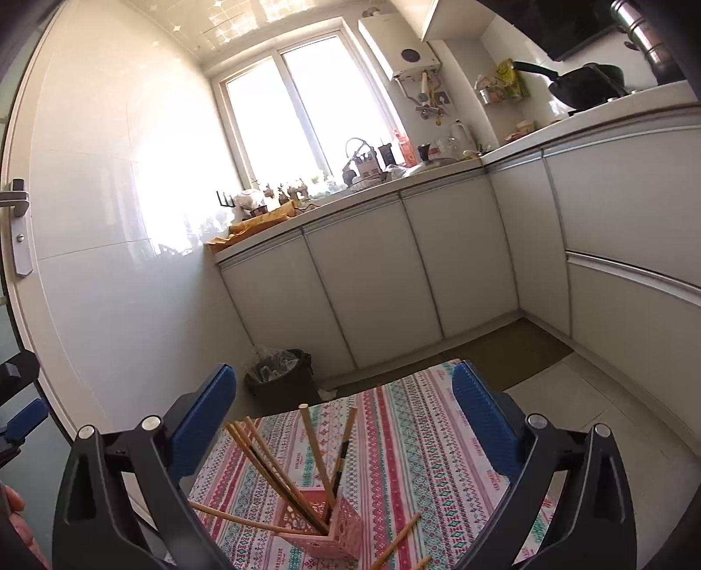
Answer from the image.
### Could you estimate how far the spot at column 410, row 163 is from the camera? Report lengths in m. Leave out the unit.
1.450

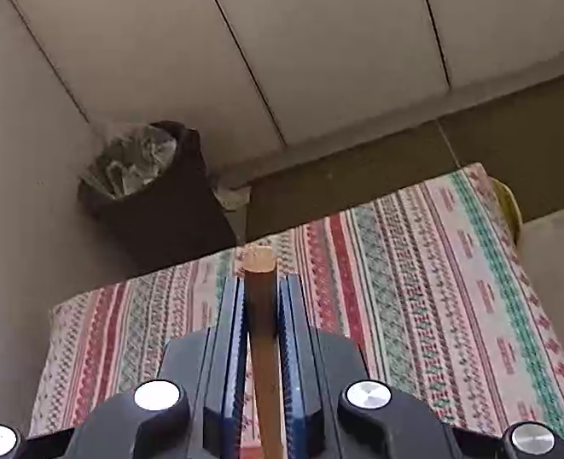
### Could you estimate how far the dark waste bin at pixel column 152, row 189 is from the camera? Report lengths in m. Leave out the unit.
0.944

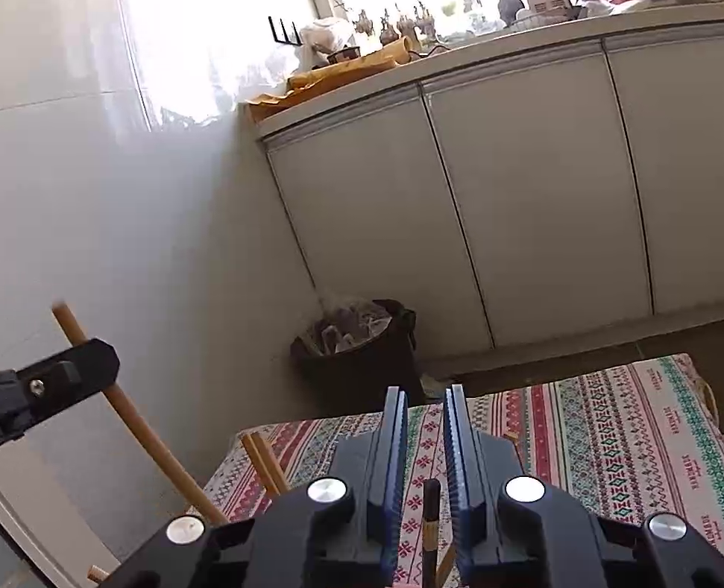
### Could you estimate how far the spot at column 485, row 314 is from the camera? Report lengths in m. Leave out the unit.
1.056

